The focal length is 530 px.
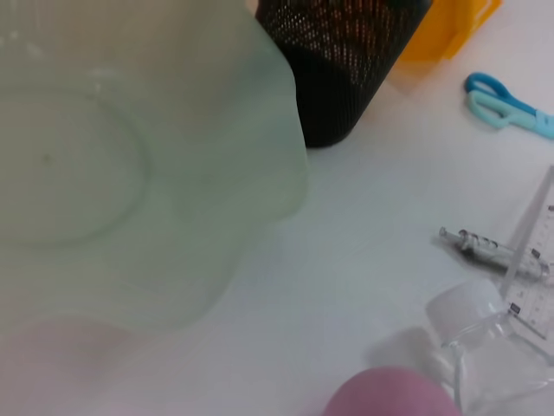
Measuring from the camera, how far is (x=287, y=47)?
0.265 meters

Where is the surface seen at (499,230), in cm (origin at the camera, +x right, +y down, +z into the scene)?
(13.8, 1.2, 32.0)

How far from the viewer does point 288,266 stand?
0.856ft

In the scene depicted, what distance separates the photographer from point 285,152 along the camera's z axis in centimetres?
24.4

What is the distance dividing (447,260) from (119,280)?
0.176 meters

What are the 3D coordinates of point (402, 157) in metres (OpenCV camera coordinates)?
(0.082, -0.033, 0.329)

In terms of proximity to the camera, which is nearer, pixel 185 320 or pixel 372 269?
pixel 185 320

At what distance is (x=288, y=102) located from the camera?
24.5cm

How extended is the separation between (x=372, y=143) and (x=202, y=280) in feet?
0.483

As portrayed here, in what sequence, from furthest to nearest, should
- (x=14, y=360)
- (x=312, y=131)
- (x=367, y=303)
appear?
(x=312, y=131), (x=367, y=303), (x=14, y=360)

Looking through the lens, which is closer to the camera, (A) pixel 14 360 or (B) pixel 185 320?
(A) pixel 14 360

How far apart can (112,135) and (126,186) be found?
1.24 inches

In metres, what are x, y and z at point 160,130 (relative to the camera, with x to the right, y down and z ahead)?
(-0.058, -0.042, 0.277)

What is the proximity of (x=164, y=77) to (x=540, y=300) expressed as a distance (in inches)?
9.51

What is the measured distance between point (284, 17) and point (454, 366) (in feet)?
0.616

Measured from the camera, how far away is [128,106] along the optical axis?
0.280 metres

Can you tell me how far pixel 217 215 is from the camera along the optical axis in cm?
26.0

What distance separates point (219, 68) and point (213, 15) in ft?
0.084

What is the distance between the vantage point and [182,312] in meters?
0.231

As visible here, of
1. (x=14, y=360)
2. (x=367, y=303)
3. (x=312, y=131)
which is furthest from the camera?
(x=312, y=131)

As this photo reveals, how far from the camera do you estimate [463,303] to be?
24.1 centimetres

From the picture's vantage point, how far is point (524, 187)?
34.9 cm

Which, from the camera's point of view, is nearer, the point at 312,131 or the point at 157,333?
the point at 157,333
